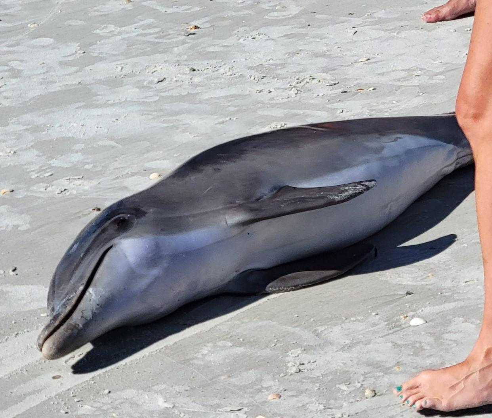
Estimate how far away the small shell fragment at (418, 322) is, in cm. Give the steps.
Edges: (409, 322), (426, 322)
Physical size ~ 6.9 cm
Size in pixels = 426 - 409 = 17 px
Focal length ~ 1650 px
Distance from the camera = focal length * physical size / size in pixels = 1650 * 6.9 / 17 = 669.7 cm
